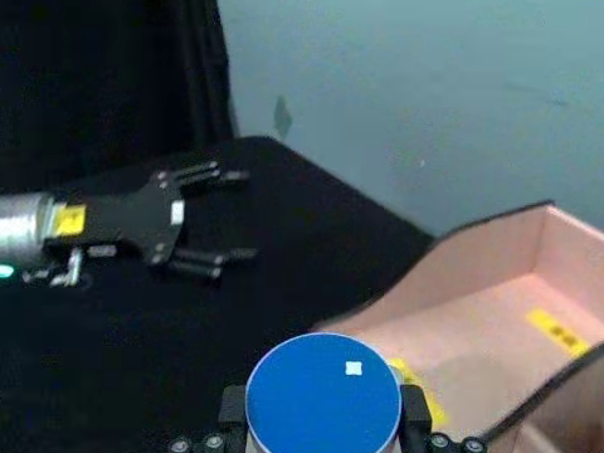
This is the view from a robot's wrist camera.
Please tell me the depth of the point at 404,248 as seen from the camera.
54.6 centimetres
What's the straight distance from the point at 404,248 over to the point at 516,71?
21.6 centimetres
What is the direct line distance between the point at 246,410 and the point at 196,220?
50.9 centimetres
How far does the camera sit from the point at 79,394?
39.8 centimetres
